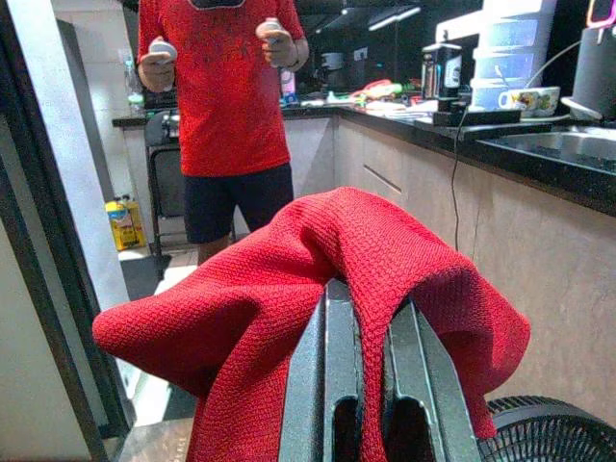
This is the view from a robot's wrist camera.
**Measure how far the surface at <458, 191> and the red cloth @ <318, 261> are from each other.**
94.8 centimetres

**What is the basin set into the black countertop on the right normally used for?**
Washing dishes and hands

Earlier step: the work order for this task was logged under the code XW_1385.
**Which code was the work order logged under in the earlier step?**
The work order was logged under the code XW_1385.

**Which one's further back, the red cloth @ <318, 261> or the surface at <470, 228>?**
The surface at <470, 228>

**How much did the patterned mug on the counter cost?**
I can't tell the mug's price from this photo.

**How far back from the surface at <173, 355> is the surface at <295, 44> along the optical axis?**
98.7 centimetres

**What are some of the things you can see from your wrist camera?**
Red cloth, gripper, person, countertop, sink, mug, stacked containers

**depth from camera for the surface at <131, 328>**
10.0 centimetres

